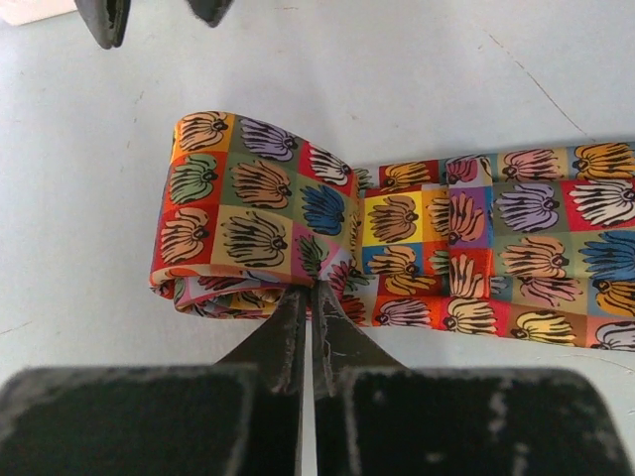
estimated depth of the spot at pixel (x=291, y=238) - 0.13 m
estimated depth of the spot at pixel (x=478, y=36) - 0.18 m
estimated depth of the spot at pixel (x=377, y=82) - 0.19 m
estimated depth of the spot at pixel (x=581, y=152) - 0.14 m
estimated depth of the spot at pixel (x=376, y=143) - 0.18 m
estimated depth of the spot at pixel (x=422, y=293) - 0.15 m
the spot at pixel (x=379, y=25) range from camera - 0.20 m
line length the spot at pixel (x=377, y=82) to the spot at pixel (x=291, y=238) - 0.10 m
